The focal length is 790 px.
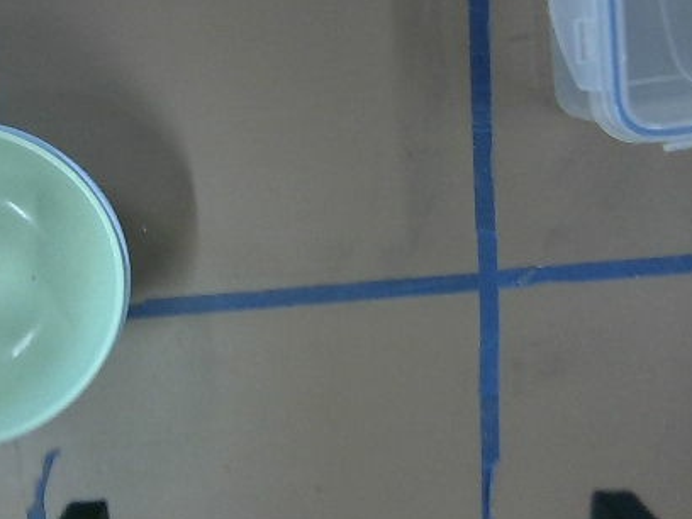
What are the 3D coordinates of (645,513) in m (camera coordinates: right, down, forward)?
(0.051, 0.043, 0.140)

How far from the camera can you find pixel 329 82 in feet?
1.255

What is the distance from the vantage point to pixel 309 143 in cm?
38.9

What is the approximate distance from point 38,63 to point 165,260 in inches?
4.50

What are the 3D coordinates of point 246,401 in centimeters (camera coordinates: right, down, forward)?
(-5.3, 7.5, 41.7)

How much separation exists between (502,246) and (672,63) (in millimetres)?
118

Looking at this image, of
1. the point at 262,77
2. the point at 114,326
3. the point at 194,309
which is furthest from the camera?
the point at 194,309

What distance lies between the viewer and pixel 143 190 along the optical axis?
38.8 cm

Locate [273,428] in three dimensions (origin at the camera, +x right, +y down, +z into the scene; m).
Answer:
(-0.039, 0.090, 0.422)

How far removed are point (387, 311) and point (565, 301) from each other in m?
0.092

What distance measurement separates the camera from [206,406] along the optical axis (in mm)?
416

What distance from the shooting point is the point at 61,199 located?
35.7 centimetres

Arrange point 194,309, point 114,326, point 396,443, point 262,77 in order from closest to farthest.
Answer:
1. point 114,326
2. point 262,77
3. point 194,309
4. point 396,443

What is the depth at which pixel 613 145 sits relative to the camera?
0.403 m

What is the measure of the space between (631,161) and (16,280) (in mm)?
313

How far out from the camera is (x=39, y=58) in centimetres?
36.7

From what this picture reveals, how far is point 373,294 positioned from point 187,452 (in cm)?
13.1

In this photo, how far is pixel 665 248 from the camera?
41.7 cm

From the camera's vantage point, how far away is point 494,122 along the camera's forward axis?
1.296 feet

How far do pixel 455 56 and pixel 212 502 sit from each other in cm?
26.6

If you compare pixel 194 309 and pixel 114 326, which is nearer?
pixel 114 326

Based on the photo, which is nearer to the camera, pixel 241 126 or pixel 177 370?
pixel 241 126

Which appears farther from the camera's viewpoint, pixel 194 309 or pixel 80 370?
pixel 194 309
